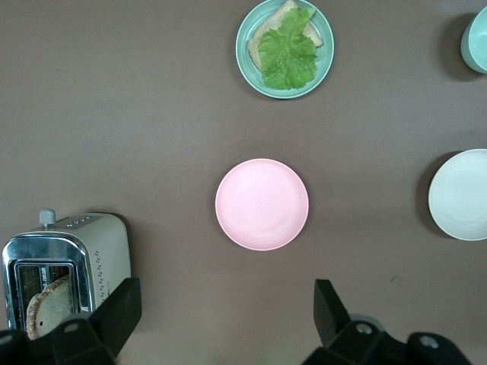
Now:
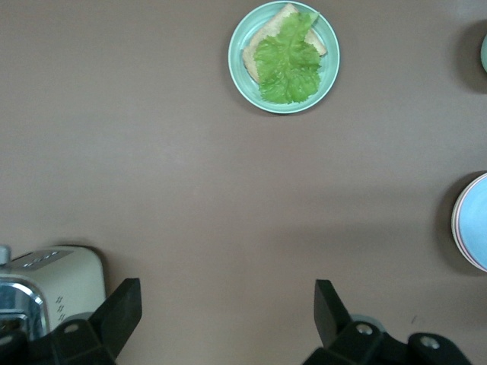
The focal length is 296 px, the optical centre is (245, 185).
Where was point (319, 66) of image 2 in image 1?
[315, 56]
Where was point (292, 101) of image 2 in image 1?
[291, 87]
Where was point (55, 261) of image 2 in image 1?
[89, 224]
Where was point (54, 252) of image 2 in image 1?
[87, 217]
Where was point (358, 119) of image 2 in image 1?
[350, 104]
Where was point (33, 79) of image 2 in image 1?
[64, 67]
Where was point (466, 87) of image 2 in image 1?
[447, 75]
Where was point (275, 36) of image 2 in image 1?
[276, 29]
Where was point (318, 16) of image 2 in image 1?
[315, 10]
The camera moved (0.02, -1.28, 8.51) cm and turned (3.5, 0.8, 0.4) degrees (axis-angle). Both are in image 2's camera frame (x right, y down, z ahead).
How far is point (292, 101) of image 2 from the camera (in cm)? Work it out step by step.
Same point in image 1: (291, 87)
Lens distortion: small
Corrected for the turn = (291, 87) rotated by (-3.5, -0.8, -0.4) degrees = (285, 107)
Parallax in x = 285 - 292 = -7 px, too small to triangulate
Depth by eye ≈ 53.7 cm
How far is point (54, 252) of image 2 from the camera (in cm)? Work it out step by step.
Same point in image 1: (87, 217)
Lens distortion: small
Corrected for the turn = (87, 217) rotated by (-3.5, -0.8, -0.4) degrees = (81, 237)
Parallax in x = 81 - 54 = 27 px
Pixels from centre = 81 - 245 = -164 px
Depth = (focal length * move right - pixels from centre * move ahead) / parallax = (296 * 0.02 - (-164) * 8.51) / 27 = (5.92 - (-1395.64)) / 27 = 1401.56 / 27 = 51.9 cm
